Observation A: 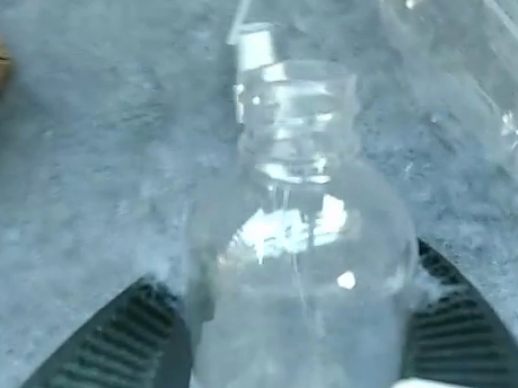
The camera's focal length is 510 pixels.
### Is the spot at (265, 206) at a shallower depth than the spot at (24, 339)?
Yes

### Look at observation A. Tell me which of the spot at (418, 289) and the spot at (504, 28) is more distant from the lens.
The spot at (504, 28)

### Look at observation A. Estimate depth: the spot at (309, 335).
10.3cm

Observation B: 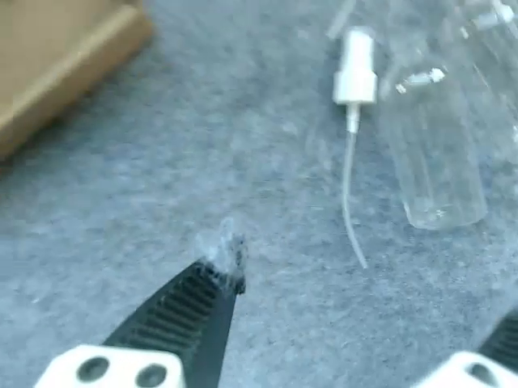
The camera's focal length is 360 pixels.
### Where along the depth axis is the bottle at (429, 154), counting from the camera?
22.5cm

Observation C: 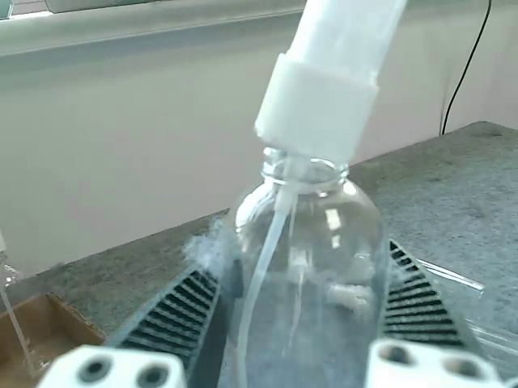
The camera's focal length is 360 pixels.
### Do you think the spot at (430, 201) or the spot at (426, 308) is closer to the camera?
The spot at (426, 308)

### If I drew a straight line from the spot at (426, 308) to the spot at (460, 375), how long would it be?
2.1cm

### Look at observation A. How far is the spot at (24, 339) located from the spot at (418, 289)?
22.0cm

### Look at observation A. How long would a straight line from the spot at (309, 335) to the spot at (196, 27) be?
16.4cm

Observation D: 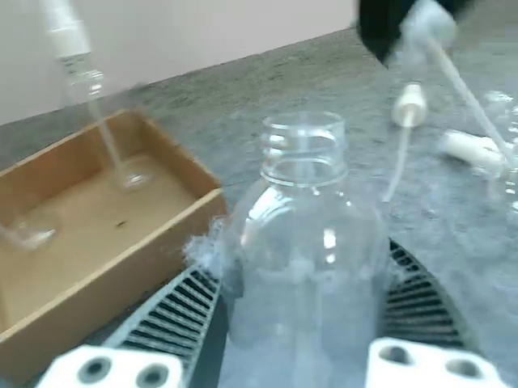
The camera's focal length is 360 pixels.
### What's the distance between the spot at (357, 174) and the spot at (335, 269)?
18.3cm

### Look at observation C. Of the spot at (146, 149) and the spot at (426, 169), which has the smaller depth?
The spot at (146, 149)

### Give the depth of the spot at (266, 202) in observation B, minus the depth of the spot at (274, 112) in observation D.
-11.1cm

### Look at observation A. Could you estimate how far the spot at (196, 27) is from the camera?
22.6cm

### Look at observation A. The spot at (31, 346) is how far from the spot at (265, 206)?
20.8cm

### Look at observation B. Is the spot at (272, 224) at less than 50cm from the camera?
Yes

